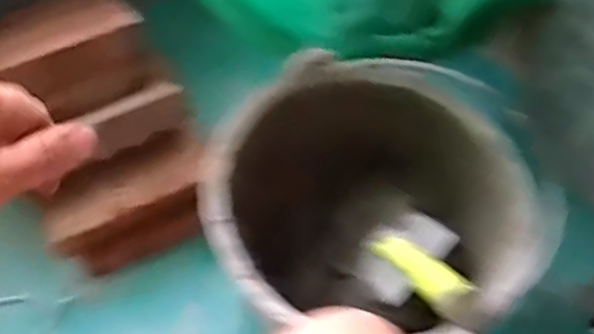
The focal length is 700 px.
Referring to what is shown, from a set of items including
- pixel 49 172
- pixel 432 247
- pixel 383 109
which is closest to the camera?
pixel 49 172

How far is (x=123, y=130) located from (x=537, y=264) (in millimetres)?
485

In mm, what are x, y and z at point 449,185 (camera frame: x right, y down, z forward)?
(169, 20, 782)

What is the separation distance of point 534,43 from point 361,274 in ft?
1.27

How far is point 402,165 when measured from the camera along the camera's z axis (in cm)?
85.7

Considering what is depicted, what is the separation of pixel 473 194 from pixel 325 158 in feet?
0.63

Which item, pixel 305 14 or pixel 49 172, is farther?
pixel 305 14

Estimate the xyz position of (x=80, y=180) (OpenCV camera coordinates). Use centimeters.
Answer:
(-25.5, 1.6, 81.6)

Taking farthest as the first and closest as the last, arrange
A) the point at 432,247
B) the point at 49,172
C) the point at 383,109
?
the point at 383,109 → the point at 432,247 → the point at 49,172

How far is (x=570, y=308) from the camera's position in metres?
0.87

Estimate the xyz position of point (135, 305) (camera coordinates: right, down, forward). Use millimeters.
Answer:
(-199, 170, 855)

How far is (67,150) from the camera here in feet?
1.21

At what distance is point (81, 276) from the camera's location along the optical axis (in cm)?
85.8

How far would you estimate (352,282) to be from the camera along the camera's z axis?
78.0cm

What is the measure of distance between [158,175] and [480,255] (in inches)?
14.99

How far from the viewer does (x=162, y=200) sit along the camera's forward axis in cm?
84.1

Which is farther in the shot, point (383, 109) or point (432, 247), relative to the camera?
point (383, 109)

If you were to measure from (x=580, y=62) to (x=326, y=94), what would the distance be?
33.1 cm

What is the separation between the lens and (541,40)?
3.002ft

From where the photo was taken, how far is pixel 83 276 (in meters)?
0.86

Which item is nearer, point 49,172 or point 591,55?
point 49,172

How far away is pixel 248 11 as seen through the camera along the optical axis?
857 mm

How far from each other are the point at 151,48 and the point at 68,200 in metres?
0.21
